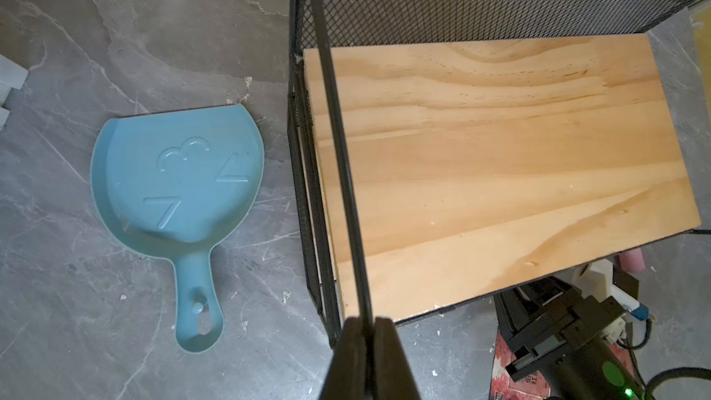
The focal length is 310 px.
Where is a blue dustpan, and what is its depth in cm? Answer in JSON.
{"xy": [175, 164], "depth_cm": 29.6}
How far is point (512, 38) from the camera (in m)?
0.226
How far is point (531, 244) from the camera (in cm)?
19.5
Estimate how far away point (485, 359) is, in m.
0.348
